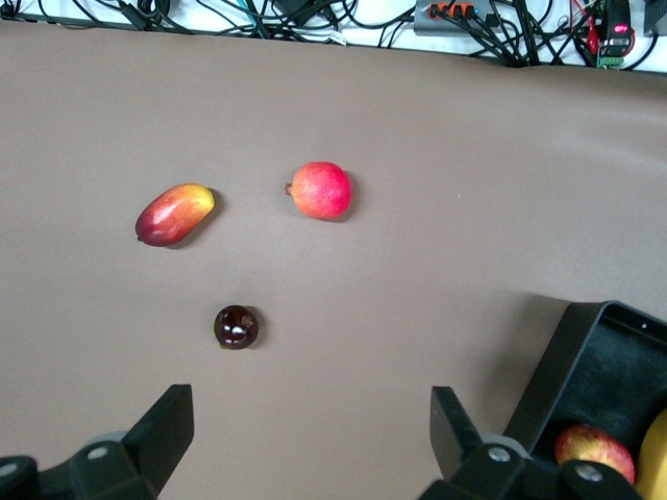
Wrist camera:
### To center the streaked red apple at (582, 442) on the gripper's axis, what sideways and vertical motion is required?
29.1 cm right and 17.9 cm down

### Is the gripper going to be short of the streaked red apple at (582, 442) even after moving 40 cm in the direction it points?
no

